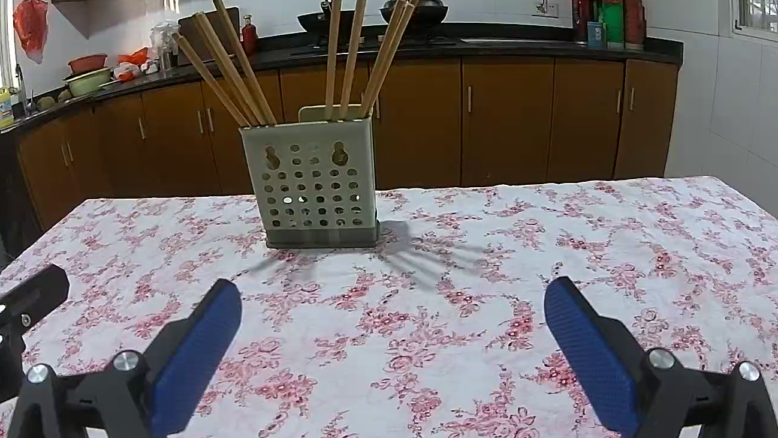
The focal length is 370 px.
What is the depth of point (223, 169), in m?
1.624
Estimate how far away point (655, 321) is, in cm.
25.1
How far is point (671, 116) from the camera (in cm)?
149.8
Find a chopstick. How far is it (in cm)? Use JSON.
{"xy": [344, 110], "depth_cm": 33.5}
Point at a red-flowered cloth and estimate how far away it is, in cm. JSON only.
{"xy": [394, 410], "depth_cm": 21.4}
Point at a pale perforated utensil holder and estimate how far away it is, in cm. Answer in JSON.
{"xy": [311, 170], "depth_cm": 36.6}
